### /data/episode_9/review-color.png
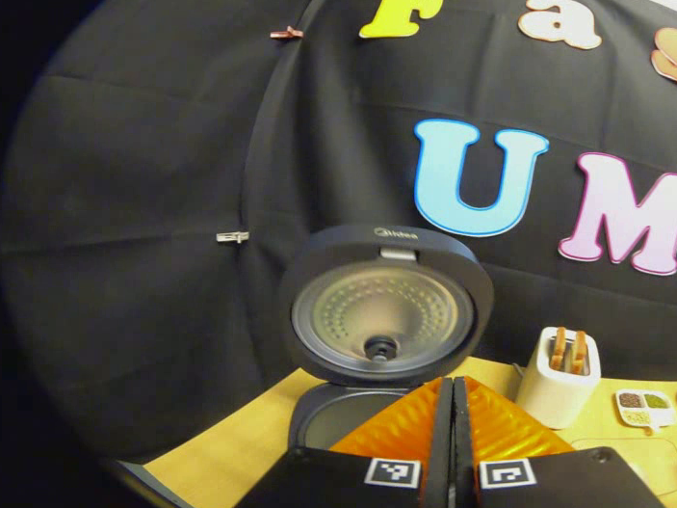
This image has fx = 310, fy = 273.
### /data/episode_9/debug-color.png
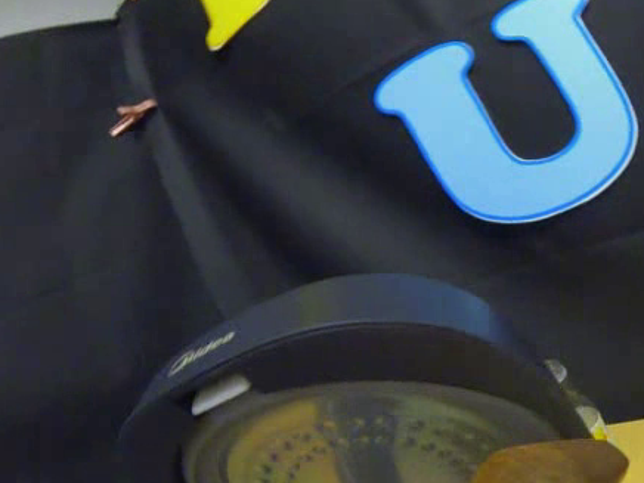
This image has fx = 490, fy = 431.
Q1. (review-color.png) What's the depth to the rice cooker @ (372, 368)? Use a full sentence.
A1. In camera coordinates, the rice cooker @ (372, 368) has a depth of 37.3 cm.

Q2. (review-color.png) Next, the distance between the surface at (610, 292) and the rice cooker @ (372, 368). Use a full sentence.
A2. The direct distance between the surface at (610, 292) and the rice cooker @ (372, 368) works out to 61.0 cm.

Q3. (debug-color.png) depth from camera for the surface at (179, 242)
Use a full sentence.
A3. The estimated depth of the surface at (179, 242) from the camera is 95.2 cm.

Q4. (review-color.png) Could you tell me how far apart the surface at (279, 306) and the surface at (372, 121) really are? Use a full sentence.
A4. The actual distance between the surface at (279, 306) and the surface at (372, 121) is close to 64.7 cm.

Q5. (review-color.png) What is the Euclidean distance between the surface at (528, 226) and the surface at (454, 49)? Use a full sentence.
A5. The straight-line distance between the surface at (528, 226) and the surface at (454, 49) is 57.0 cm.

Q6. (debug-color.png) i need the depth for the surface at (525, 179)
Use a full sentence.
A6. From the look of it, the surface at (525, 179) is 56.0 cm from the camera.

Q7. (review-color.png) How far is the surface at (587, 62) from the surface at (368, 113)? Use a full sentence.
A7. The straight-line distance between the surface at (587, 62) and the surface at (368, 113) is 60.8 cm.

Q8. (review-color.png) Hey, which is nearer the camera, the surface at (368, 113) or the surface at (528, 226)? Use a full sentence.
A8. Between the surface at (528, 226) and the surface at (368, 113), the nearer to the camera turns out to be the surface at (528, 226).

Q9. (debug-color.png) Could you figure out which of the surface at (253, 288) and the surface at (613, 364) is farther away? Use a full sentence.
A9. Comparing the surface at (253, 288) with the surface at (613, 364), the object at greater depth is the surface at (253, 288).

